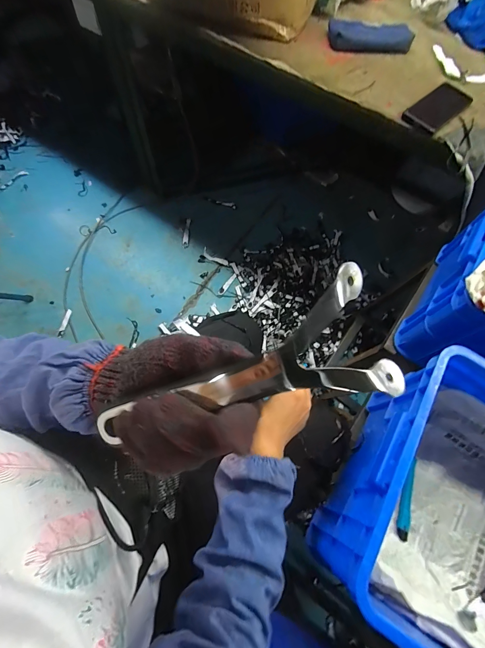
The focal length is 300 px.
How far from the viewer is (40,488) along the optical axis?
0.788ft

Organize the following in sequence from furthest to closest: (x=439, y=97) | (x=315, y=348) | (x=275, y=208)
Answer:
(x=275, y=208), (x=315, y=348), (x=439, y=97)

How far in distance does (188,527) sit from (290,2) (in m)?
1.035

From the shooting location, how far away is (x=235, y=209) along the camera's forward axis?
4.685ft

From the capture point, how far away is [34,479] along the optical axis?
239 mm

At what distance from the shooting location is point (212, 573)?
1.006 feet

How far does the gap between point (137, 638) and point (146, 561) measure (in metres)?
0.082

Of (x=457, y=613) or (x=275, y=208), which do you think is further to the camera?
(x=275, y=208)

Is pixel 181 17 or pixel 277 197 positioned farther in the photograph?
pixel 277 197

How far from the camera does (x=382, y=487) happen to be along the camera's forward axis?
0.367 metres

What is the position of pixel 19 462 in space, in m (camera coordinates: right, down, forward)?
(-0.174, 0.107, 0.236)

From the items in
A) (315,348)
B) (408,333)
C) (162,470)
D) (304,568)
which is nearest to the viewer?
(162,470)

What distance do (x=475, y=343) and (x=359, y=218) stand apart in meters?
1.115

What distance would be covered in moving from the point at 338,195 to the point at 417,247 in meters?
0.441

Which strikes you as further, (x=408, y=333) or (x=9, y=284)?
(x=9, y=284)

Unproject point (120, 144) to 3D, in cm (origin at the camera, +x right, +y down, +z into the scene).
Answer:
(-65.7, -96.7, 162.9)

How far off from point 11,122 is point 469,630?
2478mm

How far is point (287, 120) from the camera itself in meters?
1.343

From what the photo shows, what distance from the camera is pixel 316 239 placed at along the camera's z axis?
1345mm

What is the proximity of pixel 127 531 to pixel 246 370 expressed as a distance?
0.851ft

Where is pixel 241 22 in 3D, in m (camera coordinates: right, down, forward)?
(-0.001, -0.685, 0.688)

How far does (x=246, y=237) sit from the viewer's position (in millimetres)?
1360

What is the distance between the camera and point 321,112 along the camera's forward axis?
130.5cm
